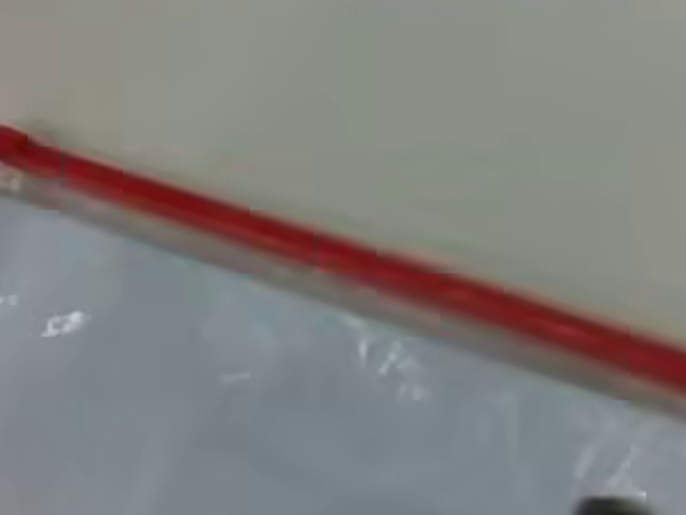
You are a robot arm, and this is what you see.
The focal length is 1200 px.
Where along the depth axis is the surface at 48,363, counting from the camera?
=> The surface at 48,363 sits about 0.315 m away.
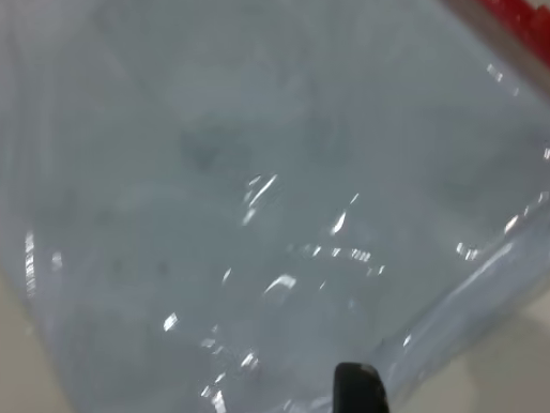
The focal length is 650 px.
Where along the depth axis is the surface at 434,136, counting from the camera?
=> The surface at 434,136 sits about 0.214 m away.
